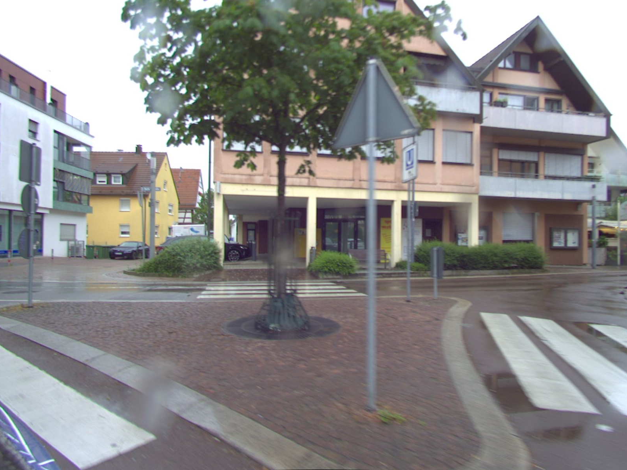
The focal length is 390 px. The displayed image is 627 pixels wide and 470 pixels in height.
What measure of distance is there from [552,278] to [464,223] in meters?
6.44

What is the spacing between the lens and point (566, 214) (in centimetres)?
2270

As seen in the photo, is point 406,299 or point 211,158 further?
point 211,158

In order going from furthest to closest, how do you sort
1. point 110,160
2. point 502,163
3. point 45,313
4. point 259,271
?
point 110,160 → point 502,163 → point 259,271 → point 45,313

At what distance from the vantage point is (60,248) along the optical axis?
103 ft

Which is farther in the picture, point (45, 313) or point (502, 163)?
point (502, 163)

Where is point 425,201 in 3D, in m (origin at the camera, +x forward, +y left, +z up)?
(18.66, -5.41, 1.58)

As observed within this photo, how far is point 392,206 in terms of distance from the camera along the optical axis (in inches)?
809

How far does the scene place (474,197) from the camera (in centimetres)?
1852

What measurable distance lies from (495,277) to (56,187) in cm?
3099

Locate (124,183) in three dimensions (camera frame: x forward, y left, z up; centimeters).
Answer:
(4371, 2079, 557)

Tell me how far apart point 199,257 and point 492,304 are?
1012 cm

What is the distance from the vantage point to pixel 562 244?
73.6ft

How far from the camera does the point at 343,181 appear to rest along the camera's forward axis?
17.1m

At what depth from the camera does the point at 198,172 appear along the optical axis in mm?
62508

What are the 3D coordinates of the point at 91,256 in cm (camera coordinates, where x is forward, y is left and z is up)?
(3044, 1698, -160)

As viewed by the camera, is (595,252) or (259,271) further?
(595,252)

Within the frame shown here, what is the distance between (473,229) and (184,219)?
47.5 metres

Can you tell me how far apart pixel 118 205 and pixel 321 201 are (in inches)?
1268

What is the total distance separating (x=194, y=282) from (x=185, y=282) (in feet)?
1.46

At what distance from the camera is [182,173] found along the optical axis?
204 feet

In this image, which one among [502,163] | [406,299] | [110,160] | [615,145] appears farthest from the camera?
[110,160]

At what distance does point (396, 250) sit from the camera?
1771 cm
